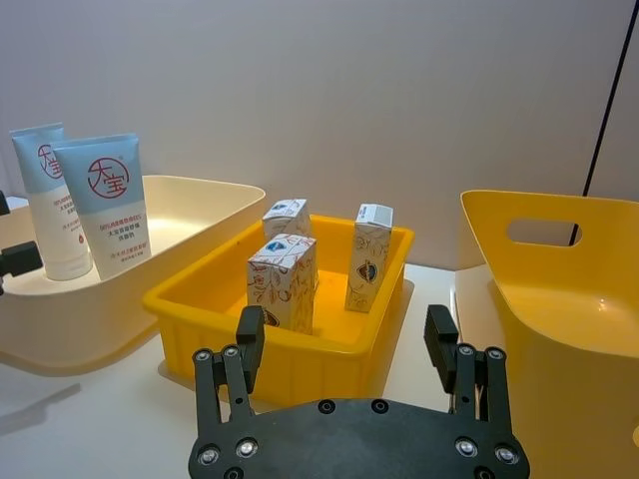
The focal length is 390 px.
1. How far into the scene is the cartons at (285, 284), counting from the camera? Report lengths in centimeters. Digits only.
28.7
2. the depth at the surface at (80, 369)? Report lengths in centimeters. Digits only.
32.4
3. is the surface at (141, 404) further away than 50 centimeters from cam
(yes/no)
No.
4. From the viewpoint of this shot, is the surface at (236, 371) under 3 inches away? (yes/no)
No.
